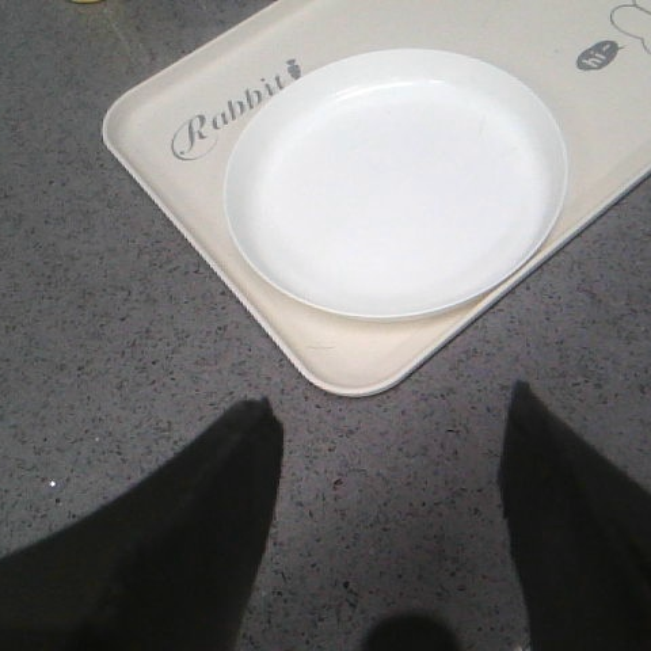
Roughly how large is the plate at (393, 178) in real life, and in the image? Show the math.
Real size ≈ 18.2 cm
Edges: (224, 198), (566, 170)
Size in pixels = √((566 - 224)² + (198 - 170)²) = 343 px
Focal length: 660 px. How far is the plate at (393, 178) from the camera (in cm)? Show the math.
Depth = focal length × real size / size in pixels = 660 × 18.2 / 343 = 35.0 cm
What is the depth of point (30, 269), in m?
0.375
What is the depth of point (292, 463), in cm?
30.0
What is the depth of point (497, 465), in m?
0.288
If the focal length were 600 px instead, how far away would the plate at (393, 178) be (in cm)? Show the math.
Depth = focal length × real size / size in pixels = 600 × 18.2 / 343 = 31.8 cm
